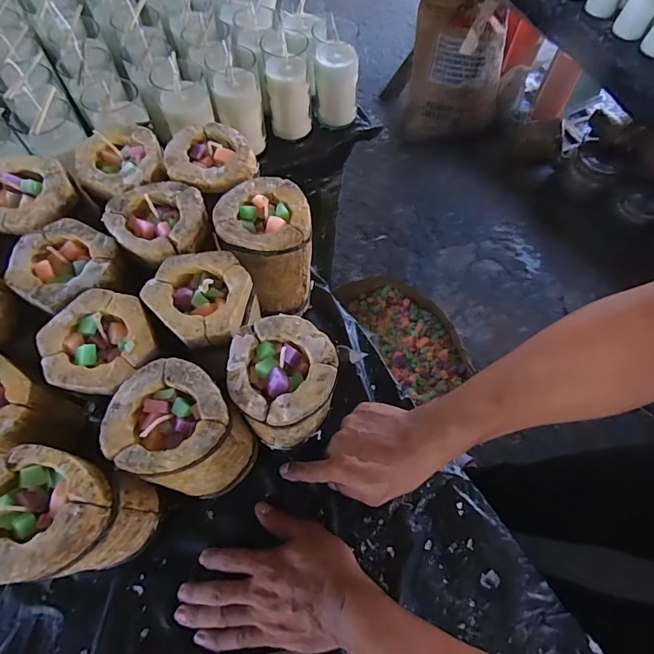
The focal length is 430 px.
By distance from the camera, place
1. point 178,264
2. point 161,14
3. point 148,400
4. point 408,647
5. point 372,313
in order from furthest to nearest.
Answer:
point 372,313 > point 161,14 > point 178,264 > point 148,400 > point 408,647

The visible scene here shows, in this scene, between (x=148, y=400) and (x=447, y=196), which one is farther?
(x=447, y=196)

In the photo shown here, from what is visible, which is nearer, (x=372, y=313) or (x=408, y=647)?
(x=408, y=647)

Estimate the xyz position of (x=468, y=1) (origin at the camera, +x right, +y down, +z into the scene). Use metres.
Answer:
(0.428, -0.979, 1.269)

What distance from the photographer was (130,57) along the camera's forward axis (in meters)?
0.604

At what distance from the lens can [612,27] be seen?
88.3 centimetres

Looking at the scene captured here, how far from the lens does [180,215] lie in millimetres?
423

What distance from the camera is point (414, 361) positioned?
106.9 cm

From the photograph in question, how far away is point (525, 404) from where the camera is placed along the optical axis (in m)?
0.368

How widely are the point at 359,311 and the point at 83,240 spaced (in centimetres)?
78.3

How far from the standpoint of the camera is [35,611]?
1.359ft

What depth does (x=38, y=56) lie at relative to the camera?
0.565 metres

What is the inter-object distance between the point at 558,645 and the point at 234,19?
839mm

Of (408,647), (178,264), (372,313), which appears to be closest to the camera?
(408,647)

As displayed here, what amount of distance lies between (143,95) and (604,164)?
146.5 centimetres

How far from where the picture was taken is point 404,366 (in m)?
1.067

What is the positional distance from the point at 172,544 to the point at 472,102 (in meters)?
1.582

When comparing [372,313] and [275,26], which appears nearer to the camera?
[275,26]

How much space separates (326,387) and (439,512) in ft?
0.683

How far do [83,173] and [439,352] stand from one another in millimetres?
846

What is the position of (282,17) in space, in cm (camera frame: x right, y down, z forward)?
(-6.3, -44.8, 62.3)

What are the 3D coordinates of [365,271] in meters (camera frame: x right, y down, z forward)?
(0.134, -0.187, 1.456)

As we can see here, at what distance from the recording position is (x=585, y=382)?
35.7 centimetres
